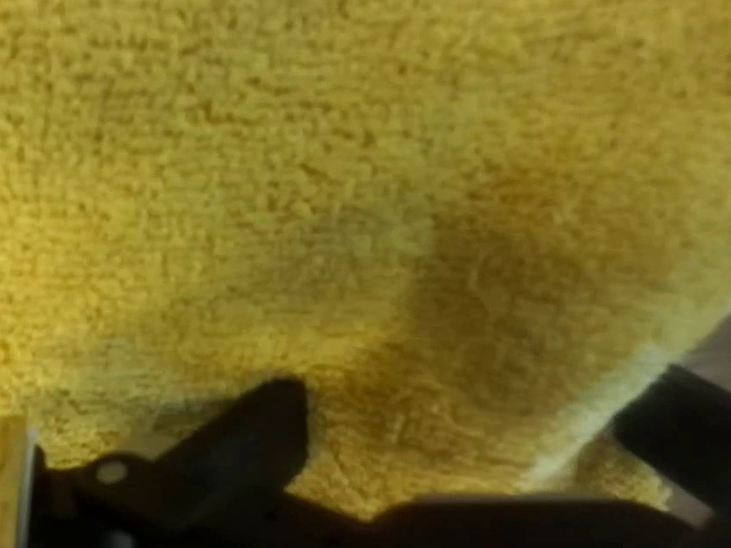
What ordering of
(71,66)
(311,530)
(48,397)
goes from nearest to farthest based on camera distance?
(311,530) < (71,66) < (48,397)

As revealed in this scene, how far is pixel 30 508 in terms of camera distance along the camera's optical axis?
0.299ft

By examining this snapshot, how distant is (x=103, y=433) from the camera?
139 millimetres

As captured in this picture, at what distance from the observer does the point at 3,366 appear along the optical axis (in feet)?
0.41

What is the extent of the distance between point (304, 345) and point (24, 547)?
0.07 m

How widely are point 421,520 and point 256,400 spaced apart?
5.8 cm

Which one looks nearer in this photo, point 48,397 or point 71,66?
point 71,66

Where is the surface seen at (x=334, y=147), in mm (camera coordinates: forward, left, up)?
(121, 6, 24)

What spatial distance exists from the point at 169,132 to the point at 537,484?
0.379ft

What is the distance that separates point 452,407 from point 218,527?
0.223 ft

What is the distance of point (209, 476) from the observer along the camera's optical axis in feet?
0.32

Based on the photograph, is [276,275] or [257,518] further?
[276,275]

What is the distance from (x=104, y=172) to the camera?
11.5 cm

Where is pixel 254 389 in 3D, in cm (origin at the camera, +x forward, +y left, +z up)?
(13.9, 2.4, -2.5)

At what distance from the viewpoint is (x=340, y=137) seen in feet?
0.40

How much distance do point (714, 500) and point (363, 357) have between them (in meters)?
0.08

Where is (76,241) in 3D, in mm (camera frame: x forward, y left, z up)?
(119, 55, 6)

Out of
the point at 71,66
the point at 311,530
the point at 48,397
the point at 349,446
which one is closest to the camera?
the point at 311,530

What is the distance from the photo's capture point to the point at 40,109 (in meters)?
0.11

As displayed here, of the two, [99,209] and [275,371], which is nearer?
[99,209]

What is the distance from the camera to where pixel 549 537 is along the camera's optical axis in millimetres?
89

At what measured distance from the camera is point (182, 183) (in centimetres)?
11.9
